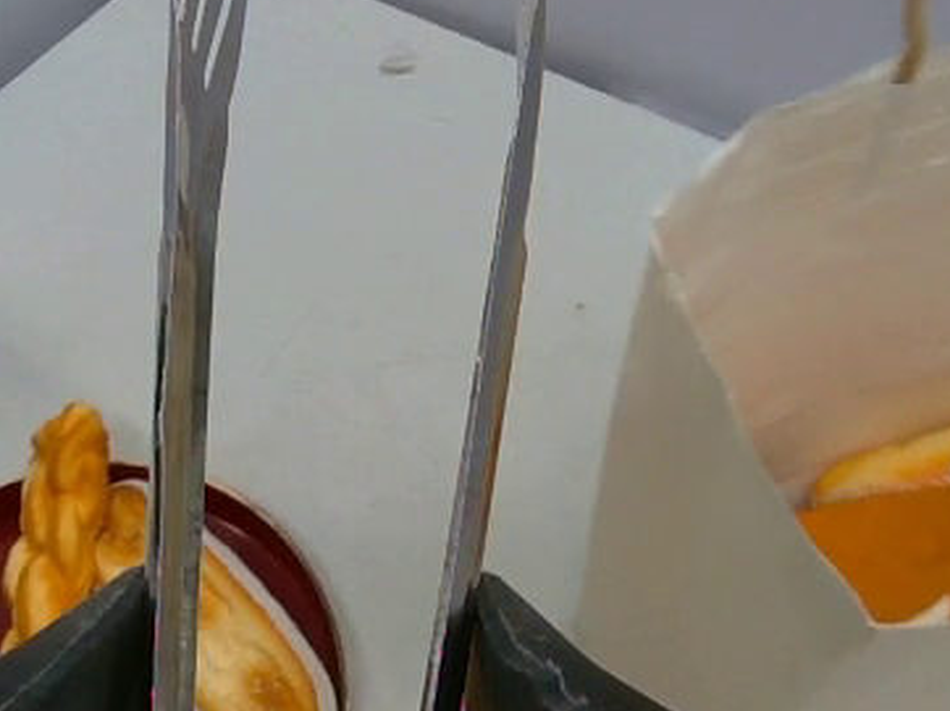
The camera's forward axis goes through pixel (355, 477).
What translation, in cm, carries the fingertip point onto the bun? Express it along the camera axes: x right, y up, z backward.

[27.2, 2.5, -31.0]

